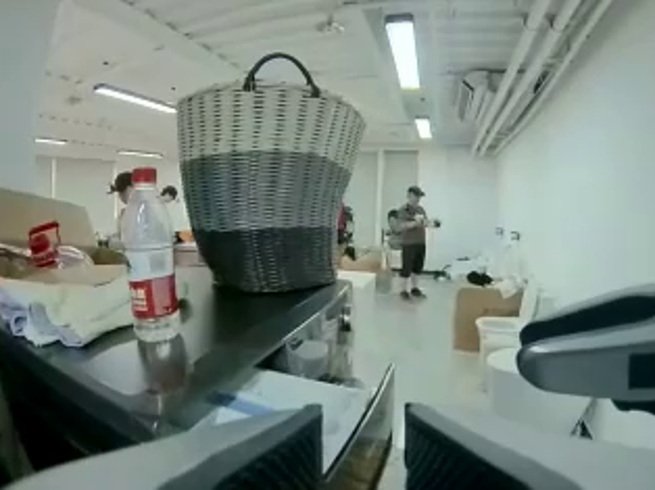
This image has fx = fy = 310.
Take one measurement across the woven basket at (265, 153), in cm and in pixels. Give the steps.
Physical size ≈ 36.8 cm
Edges: (182, 172), (351, 172)
Size in the image = 351 − 182 = 169 px
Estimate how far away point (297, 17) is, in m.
2.20
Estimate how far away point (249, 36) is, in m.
2.51
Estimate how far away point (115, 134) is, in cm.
383.5
